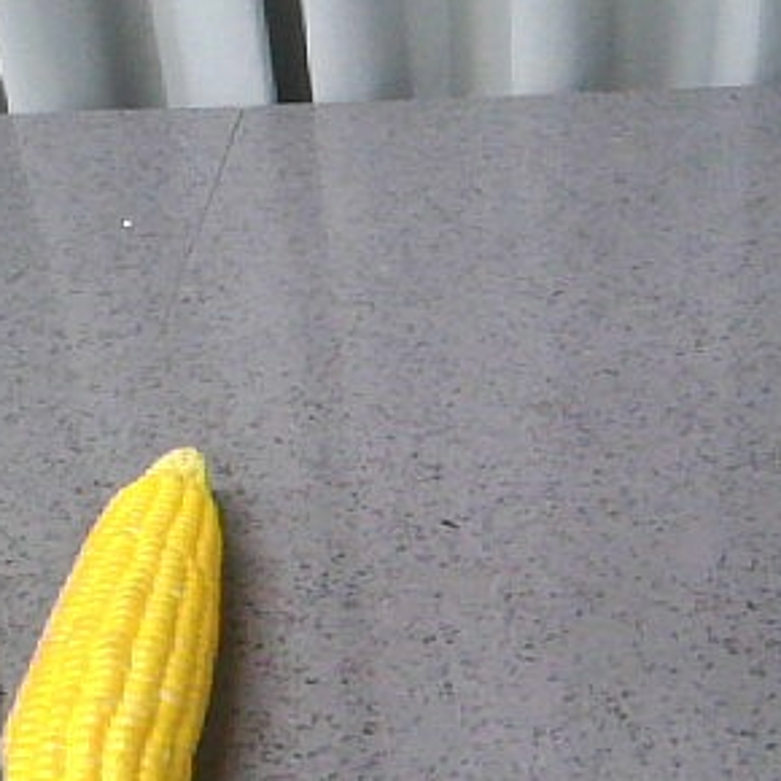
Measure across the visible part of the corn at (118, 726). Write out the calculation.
Physical size ≈ 4.5 cm
Endpoints: (15, 705), (194, 743)
Size in pixels = √((194 - 15)² + (743 - 705)²) = 183 px
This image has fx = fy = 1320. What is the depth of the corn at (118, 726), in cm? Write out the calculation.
Depth = focal length · physical size / size in pixels = 1320 · 4.5 / 183 = 32.5 cm
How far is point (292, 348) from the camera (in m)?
0.536
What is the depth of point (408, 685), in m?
0.384
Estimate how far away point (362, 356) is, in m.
0.530
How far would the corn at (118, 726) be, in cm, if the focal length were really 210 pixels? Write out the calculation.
Depth = focal length · physical size / size in pixels = 210 · 4.5 / 183 = 5.2 cm
